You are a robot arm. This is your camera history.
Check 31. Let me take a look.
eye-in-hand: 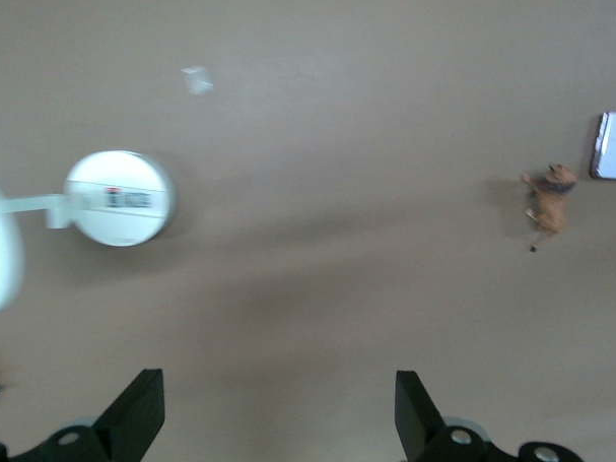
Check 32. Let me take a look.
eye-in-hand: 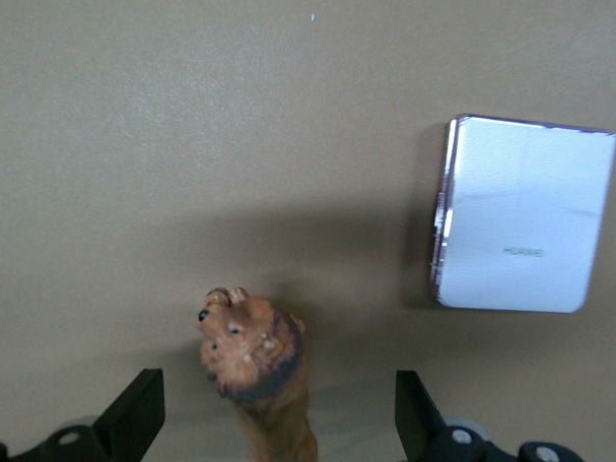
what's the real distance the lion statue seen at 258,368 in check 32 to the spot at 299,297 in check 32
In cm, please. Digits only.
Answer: 7.4
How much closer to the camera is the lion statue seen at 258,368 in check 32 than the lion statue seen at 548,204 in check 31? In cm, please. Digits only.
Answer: 41.9
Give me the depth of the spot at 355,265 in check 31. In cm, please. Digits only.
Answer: 55.1
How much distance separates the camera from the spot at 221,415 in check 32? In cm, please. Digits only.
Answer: 20.3
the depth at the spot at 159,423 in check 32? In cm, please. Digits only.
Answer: 14.7
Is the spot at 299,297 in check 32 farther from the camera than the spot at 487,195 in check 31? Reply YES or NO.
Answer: NO
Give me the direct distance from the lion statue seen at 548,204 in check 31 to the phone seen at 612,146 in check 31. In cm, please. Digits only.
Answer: 11.2
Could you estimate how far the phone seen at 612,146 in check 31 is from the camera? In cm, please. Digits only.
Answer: 52.9
